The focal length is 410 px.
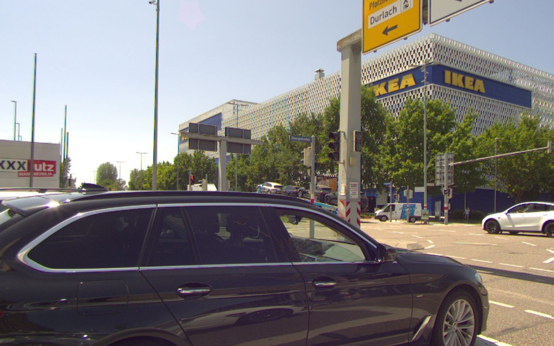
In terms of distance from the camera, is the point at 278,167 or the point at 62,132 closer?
the point at 62,132

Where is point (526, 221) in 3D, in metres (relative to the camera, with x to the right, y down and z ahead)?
(11.84, 2.23, 20.25)

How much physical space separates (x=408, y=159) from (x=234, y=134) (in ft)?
99.5

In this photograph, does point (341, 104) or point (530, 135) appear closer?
point (341, 104)

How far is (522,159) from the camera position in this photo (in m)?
52.3

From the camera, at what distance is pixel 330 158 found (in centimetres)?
1145

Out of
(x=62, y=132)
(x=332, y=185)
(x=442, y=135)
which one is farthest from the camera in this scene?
(x=442, y=135)

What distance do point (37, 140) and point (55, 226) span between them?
117 ft

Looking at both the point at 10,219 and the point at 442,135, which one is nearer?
the point at 10,219

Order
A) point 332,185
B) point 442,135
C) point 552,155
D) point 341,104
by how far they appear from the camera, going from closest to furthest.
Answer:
point 341,104 < point 332,185 < point 442,135 < point 552,155

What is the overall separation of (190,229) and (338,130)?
327 inches

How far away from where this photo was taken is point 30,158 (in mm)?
32153

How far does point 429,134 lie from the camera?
55.8 meters

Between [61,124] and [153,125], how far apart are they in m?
26.0

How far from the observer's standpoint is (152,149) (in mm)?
22831

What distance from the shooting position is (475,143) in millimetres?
55778

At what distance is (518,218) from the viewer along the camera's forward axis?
2058 centimetres

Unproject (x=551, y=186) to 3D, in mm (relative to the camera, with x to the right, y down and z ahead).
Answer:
(39724, 1952, 62161)

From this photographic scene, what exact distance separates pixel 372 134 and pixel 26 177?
48.2 m

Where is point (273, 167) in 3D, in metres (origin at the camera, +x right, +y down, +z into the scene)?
(-0.94, -1.07, 80.22)

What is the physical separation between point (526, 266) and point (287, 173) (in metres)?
63.2

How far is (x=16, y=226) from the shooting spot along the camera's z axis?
2.03m

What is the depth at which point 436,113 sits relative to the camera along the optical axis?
5812 cm
